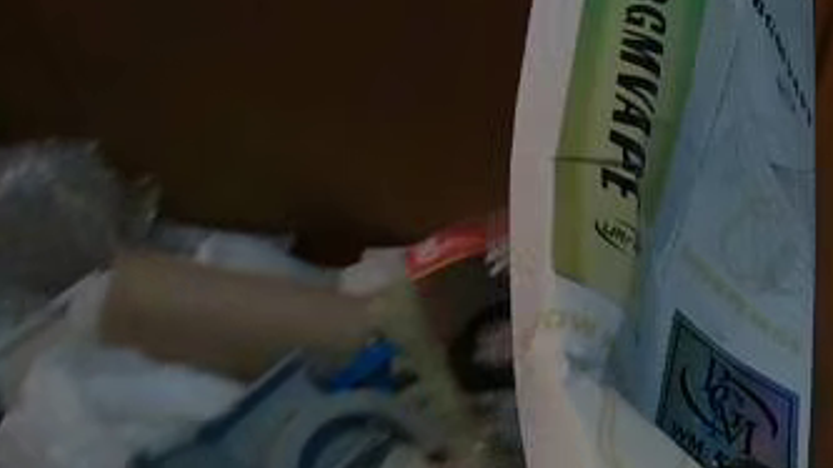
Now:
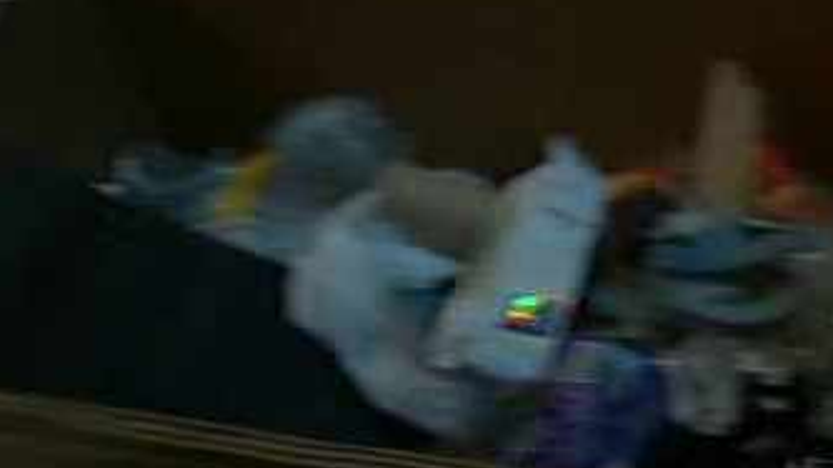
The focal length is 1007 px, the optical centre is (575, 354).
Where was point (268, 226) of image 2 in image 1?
out of view
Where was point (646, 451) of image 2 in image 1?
out of view
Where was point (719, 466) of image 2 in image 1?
out of view
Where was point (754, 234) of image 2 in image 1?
hidden
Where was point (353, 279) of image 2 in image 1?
[85, 424]
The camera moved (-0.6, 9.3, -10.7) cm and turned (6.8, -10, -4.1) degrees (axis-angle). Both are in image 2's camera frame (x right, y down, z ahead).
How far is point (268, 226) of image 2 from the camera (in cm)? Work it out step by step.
Match in image 1: out of view, so can't triangulate
Depth by eye: about 54.7 cm
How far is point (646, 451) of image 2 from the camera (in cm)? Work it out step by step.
Match in image 1: out of view, so can't triangulate
Depth by eye: about 37.5 cm
